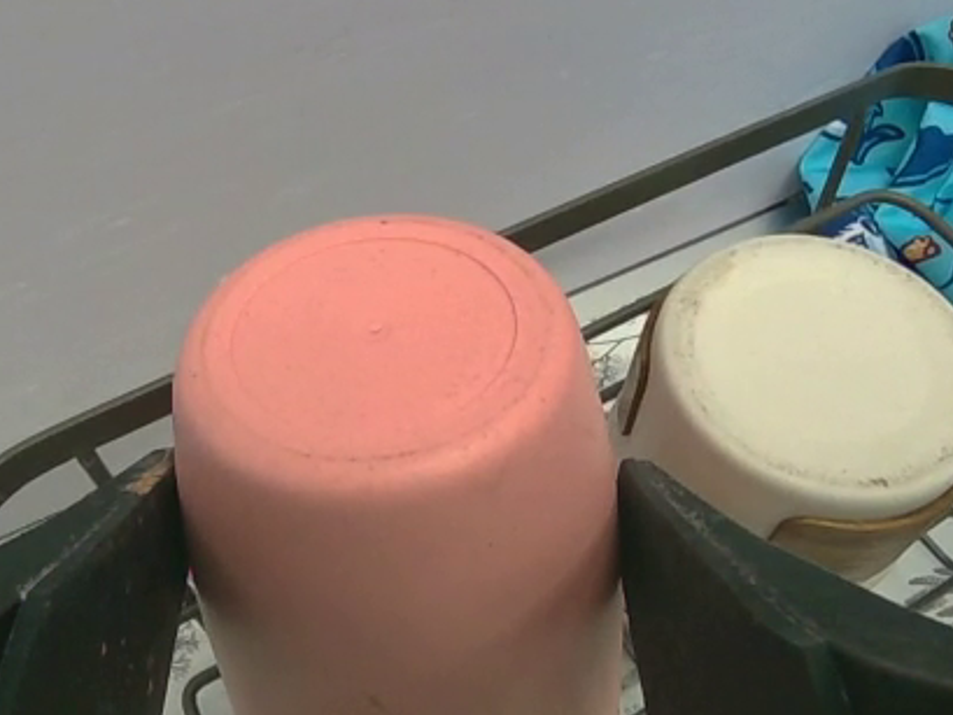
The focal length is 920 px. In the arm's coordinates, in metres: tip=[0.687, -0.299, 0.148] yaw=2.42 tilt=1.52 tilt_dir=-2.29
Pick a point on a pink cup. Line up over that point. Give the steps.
Pink cup: at (397, 466)
Spot straight below the gripper: (404, 479)
Offset right in the picture ~ -0.002 m
Offset up in the picture ~ -0.023 m
Picture right, in the arm's axes = (cos(yaw), sin(yaw)) = (cos(2.42), sin(2.42)) = (-0.751, 0.661)
Picture up, in the arm's axes = (-sin(yaw), cos(yaw)) = (-0.661, -0.751)
Move = offset right * picture right + offset up * picture up = -0.002 * (-0.751, 0.661) + (-0.023) * (-0.661, -0.751) = (0.017, 0.016) m
Target = tip + move = (0.687, -0.299) + (0.017, 0.016) = (0.704, -0.283) m
Distance to move = sqrt(0.017**2 + 0.016**2) = 0.023 m
Lined up before the move (within 0.02 m)? 0.023 >= 0.02, so no
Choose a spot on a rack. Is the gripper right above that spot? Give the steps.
Rack: at (82, 436)
Spot straight below the gripper: (404, 479)
Offset right in the picture ~ -0.056 m
Offset up in the picture ~ 0.009 m
Picture right, in the arm's axes = (cos(yaw), sin(yaw)) = (cos(2.42), sin(2.42)) = (-0.751, 0.661)
Picture up, in the arm's axes = (-sin(yaw), cos(yaw)) = (-0.661, -0.751)
Move = offset right * picture right + offset up * picture up = -0.056 * (-0.751, 0.661) + 0.009 * (-0.661, -0.751) = (0.036, -0.044) m
Target = tip + move = (0.687, -0.299) + (0.036, -0.044) = (0.723, -0.343) m
Distance to move = sqrt(0.036**2 + (-0.044)**2) = 0.057 m
Lined up (within 0.02 m)? 0.057 >= 0.02, so no
